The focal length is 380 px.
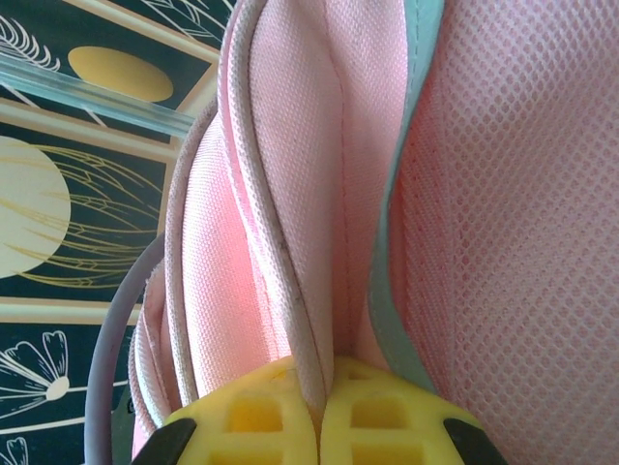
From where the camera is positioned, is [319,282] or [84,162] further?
[84,162]

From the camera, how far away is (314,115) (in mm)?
82

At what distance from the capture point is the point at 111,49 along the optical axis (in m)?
0.63

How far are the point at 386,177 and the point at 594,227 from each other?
0.05 meters

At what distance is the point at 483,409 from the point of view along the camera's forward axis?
0.283 ft

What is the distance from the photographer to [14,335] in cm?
65.9

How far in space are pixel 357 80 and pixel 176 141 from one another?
2.771 feet

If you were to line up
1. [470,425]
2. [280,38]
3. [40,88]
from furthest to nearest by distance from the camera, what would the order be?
[40,88], [280,38], [470,425]

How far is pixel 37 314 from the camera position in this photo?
680 mm

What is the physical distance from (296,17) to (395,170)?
0.135 ft

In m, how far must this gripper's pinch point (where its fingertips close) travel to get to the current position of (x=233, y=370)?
0.02

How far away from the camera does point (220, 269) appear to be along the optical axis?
0.336 ft

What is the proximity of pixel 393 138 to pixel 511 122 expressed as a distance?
0.03 meters

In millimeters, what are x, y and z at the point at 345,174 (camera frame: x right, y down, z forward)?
(9, -15, 92)

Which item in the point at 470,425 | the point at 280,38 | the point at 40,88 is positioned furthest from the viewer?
the point at 40,88

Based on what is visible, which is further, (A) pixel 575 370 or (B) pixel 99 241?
(B) pixel 99 241

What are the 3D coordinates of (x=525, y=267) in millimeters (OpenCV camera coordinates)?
(50, 7, 87)

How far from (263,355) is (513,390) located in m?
0.06

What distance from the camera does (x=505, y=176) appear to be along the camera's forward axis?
0.09 metres

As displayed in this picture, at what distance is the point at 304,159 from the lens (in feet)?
0.26

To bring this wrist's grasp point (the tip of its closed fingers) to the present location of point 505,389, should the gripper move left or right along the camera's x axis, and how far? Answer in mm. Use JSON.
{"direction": "right", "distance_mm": 43}

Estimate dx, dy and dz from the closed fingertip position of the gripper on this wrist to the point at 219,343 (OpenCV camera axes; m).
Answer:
(-0.026, -0.006, 0.008)

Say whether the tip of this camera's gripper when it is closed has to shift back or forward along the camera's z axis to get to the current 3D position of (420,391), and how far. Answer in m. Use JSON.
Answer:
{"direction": "back", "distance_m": 0.022}

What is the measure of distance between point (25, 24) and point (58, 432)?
68.5cm

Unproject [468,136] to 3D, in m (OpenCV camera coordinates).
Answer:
(0.037, -0.024, 0.089)

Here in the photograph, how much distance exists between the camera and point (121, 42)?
61.4 cm

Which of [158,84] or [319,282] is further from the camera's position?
[158,84]
